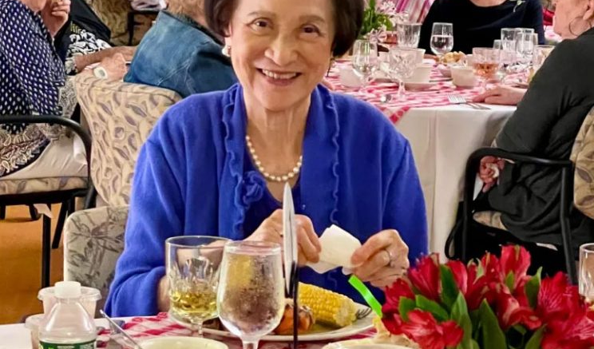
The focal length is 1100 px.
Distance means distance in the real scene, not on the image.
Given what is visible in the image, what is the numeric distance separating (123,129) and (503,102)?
1.30 meters

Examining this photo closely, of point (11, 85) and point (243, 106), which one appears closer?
point (243, 106)

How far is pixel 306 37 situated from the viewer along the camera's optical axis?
1.96 m

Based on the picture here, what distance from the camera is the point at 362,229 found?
2051mm

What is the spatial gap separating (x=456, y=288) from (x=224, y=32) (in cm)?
101

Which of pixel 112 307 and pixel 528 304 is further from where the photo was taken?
pixel 112 307

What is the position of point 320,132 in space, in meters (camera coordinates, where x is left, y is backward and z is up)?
(-0.04, -2.04, 0.08)

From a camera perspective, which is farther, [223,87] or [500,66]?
[500,66]

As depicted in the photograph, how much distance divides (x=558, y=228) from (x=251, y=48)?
5.99ft

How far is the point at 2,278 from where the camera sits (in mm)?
4809

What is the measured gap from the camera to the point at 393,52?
160 inches

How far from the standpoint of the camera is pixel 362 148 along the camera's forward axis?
2059 millimetres

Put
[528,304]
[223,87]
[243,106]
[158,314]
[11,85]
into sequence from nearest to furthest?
1. [528,304]
2. [158,314]
3. [243,106]
4. [223,87]
5. [11,85]

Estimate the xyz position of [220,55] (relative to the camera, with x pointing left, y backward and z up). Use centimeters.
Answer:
(24, -342, 37)

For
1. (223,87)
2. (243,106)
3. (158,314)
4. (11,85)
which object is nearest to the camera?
(158,314)

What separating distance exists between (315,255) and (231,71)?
184cm

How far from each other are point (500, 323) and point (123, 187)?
261cm

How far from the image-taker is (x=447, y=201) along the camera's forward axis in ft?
12.1

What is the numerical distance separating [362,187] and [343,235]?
13.9 inches

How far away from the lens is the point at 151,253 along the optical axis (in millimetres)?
1864

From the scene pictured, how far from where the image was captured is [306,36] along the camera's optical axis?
196cm

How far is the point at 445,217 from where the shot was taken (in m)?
3.72

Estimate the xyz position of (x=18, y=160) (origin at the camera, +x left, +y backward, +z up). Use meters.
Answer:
(1.02, -4.02, 0.05)
